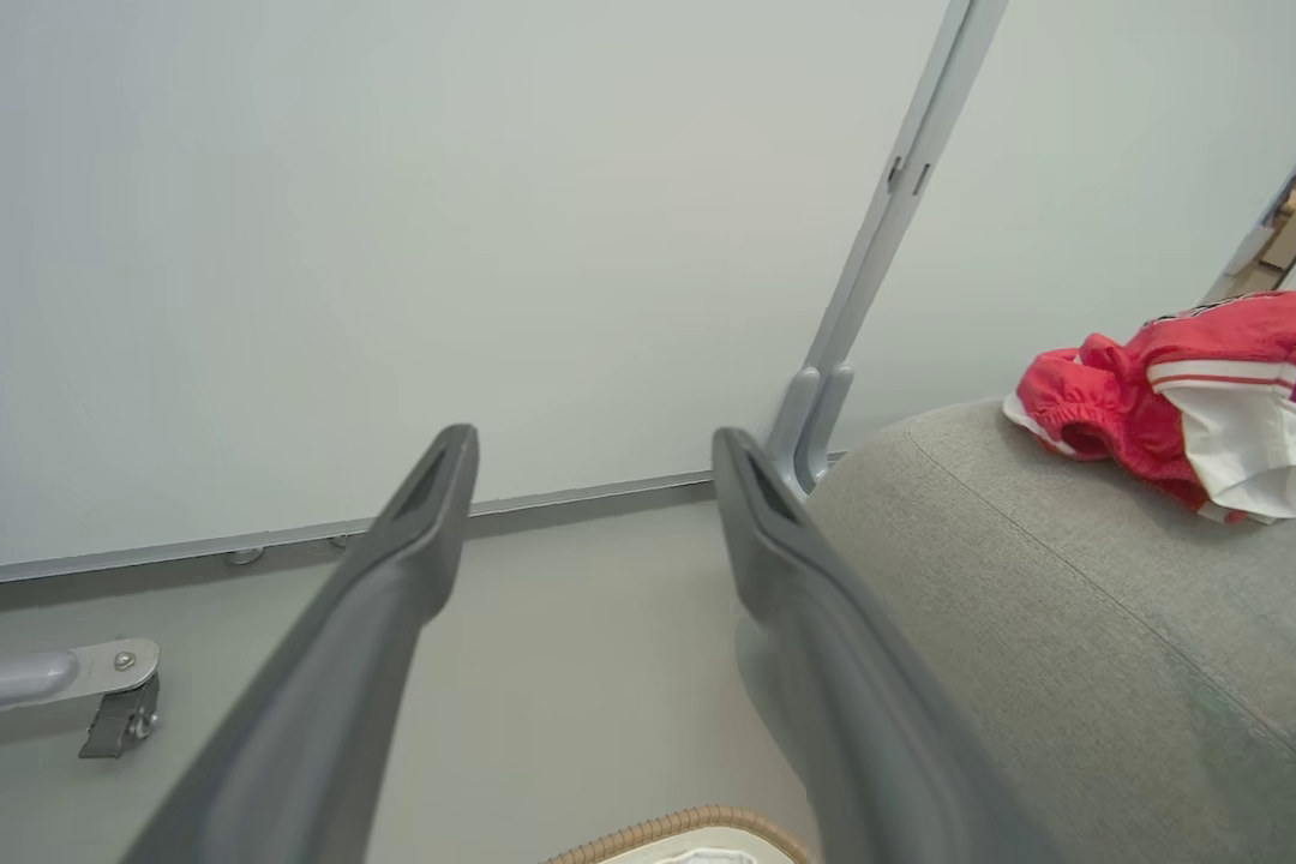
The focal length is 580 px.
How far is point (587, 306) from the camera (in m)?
0.577
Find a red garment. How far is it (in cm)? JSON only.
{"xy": [1176, 394], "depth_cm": 35.3}
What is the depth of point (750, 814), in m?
0.363
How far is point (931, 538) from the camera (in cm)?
41.5
